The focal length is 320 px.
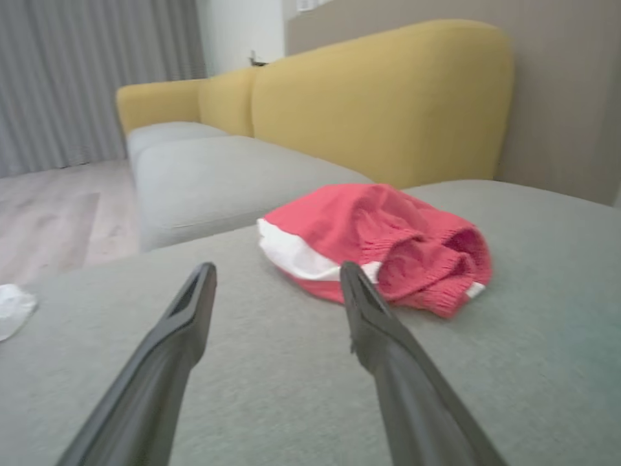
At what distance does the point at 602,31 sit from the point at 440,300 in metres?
0.803

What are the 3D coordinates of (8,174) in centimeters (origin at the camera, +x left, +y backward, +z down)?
(287.1, -267.0, -57.1)

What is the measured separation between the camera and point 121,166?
2.761 m

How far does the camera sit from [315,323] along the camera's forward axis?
0.808 ft

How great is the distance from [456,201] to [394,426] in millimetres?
498

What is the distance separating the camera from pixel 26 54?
250.1cm

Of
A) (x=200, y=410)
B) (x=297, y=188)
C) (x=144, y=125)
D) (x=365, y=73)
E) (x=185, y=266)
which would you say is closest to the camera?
(x=200, y=410)

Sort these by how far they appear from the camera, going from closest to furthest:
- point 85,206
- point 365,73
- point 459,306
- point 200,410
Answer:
point 200,410 → point 459,306 → point 365,73 → point 85,206

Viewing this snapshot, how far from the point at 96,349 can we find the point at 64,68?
11.852 ft

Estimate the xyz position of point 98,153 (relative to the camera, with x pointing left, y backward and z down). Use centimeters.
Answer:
(216.4, -302.8, -82.6)

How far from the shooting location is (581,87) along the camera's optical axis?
73.3cm

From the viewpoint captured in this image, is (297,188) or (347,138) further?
(347,138)

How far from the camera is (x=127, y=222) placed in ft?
4.848

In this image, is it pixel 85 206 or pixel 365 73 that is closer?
pixel 365 73

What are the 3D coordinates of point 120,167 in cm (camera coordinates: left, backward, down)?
(172.0, -271.2, -59.6)

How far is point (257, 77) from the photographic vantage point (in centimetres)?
153.4

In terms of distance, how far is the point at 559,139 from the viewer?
79.4 centimetres

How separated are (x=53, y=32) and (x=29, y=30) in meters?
0.187

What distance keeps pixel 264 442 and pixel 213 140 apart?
4.444ft

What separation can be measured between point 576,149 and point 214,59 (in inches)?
120.55

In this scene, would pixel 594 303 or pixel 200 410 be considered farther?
pixel 594 303

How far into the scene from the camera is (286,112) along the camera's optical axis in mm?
1283

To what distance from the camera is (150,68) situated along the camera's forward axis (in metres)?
3.055
